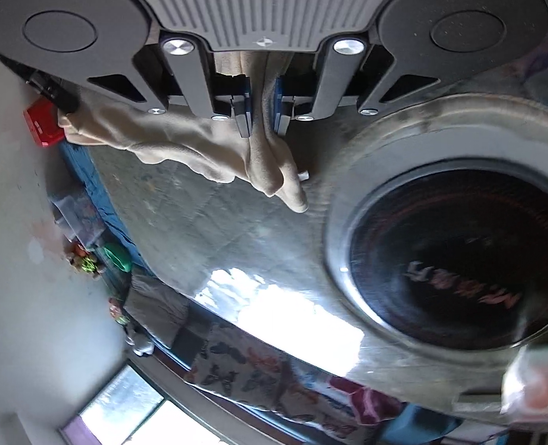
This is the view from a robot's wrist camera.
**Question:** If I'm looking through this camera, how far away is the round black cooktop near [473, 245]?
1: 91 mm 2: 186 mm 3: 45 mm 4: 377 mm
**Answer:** 2

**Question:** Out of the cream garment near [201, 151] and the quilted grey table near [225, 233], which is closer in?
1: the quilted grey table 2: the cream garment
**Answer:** 2

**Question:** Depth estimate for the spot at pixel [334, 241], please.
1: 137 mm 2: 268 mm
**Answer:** 2

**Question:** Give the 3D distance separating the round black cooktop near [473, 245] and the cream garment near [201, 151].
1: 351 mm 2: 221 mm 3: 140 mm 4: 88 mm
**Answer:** 2

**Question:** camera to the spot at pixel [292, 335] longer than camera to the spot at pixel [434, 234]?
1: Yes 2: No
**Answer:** 1

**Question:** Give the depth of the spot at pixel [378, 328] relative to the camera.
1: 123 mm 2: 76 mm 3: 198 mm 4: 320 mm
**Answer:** 4

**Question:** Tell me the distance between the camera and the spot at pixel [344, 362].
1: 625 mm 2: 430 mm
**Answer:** 2

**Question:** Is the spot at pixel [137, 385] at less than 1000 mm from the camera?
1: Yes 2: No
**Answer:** 2

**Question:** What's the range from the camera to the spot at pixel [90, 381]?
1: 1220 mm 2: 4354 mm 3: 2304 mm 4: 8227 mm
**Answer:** 3

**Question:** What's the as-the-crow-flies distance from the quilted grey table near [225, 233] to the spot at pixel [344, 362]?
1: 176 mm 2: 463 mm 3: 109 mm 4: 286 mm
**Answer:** 4

